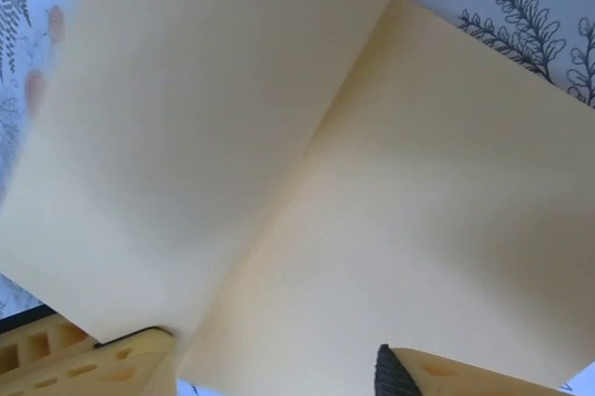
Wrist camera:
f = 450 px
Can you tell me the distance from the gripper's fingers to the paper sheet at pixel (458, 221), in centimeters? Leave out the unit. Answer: 6.2
